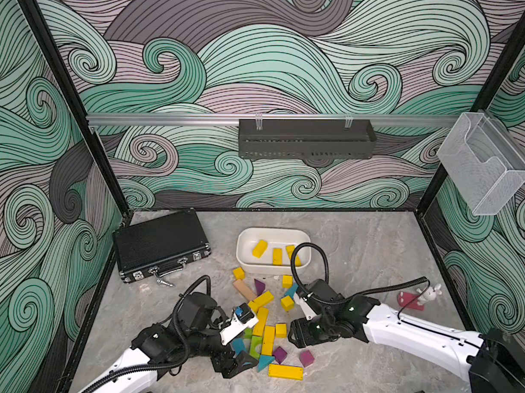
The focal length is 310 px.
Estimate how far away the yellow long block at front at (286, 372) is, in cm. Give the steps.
Actual size ≈ 9.5 cm
Edges: (268, 370), (303, 373)
Size in the image = √((303 − 268)² + (373 − 370)²) = 35 px
Depth = focal length × actual size ÷ size in the image = 310 × 9.5 ÷ 35 = 84.1 cm
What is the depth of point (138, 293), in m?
1.001
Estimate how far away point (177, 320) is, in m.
0.604
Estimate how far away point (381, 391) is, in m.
0.813
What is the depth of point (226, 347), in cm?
66.0
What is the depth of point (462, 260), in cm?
104.1
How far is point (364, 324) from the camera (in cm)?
57.2
